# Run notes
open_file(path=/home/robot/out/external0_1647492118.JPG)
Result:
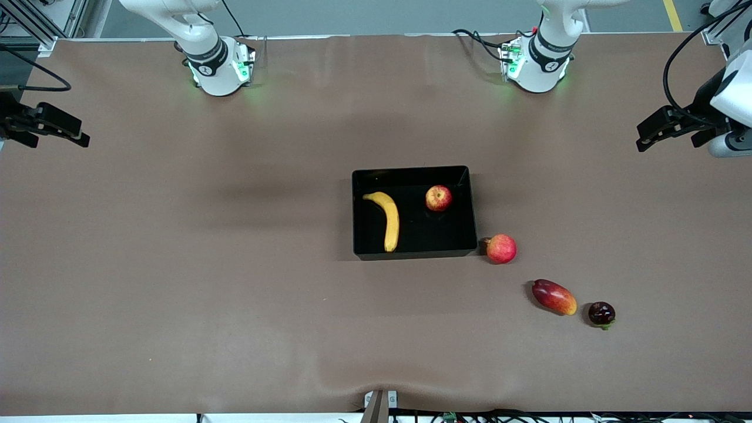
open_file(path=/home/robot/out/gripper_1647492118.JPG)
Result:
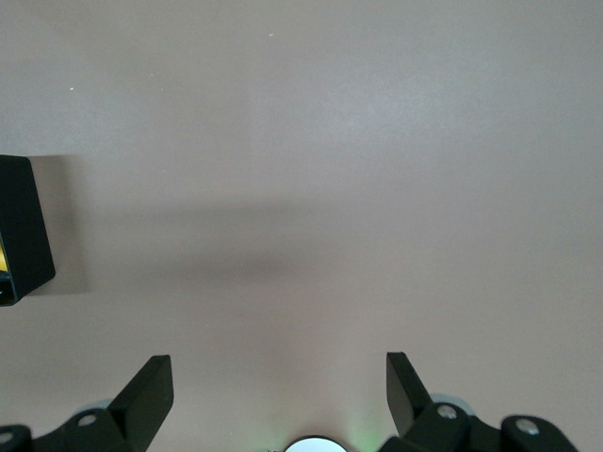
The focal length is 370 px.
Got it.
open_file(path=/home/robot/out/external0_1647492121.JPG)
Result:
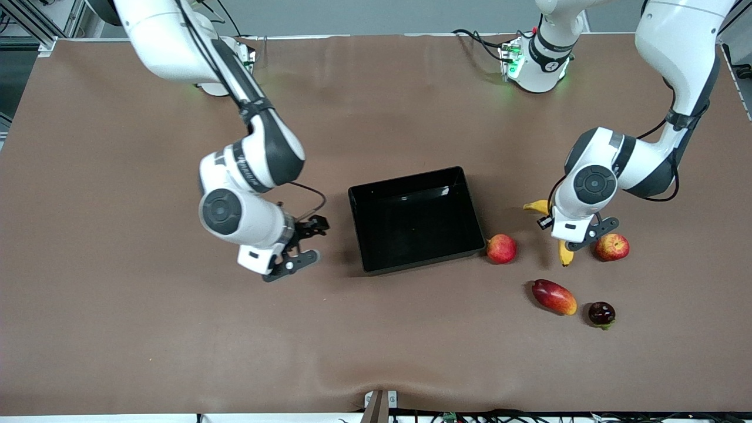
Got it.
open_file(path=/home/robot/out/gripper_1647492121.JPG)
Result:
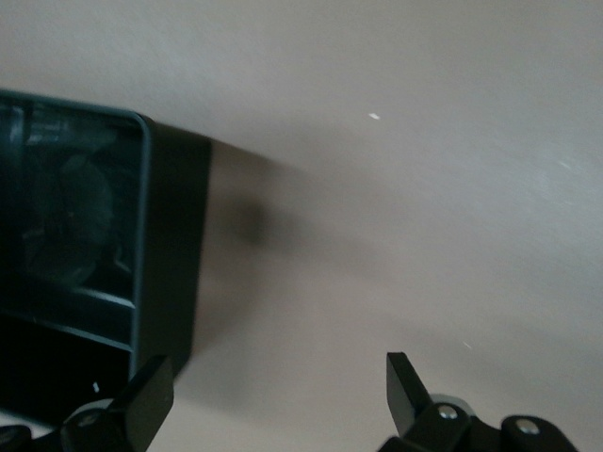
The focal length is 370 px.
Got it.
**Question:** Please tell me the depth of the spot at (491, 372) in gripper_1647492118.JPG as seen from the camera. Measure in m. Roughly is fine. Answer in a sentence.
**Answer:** The scene depth at the spot at (491, 372) in gripper_1647492118.JPG is 0.67 m.

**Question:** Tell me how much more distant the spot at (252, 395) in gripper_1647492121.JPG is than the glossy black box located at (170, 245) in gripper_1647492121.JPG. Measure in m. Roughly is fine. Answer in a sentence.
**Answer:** Seen from the camera, the spot at (252, 395) in gripper_1647492121.JPG lies further off than the glossy black box located at (170, 245) in gripper_1647492121.JPG by about 0.09 m.

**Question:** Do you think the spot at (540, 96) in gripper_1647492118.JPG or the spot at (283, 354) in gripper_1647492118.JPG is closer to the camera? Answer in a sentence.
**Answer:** Between the spot at (540, 96) in gripper_1647492118.JPG and the spot at (283, 354) in gripper_1647492118.JPG, the one closer to the camera is the spot at (540, 96) in gripper_1647492118.JPG.

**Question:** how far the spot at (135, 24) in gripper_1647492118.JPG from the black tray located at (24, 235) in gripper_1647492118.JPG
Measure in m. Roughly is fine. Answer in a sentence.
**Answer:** The spot at (135, 24) in gripper_1647492118.JPG and the black tray located at (24, 235) in gripper_1647492118.JPG sit about 0.39 m from each other.

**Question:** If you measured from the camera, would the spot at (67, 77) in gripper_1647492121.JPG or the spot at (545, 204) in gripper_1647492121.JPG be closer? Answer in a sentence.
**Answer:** For the spot at (67, 77) in gripper_1647492121.JPG versus the spot at (545, 204) in gripper_1647492121.JPG, closer to the camera is the spot at (545, 204) in gripper_1647492121.JPG.

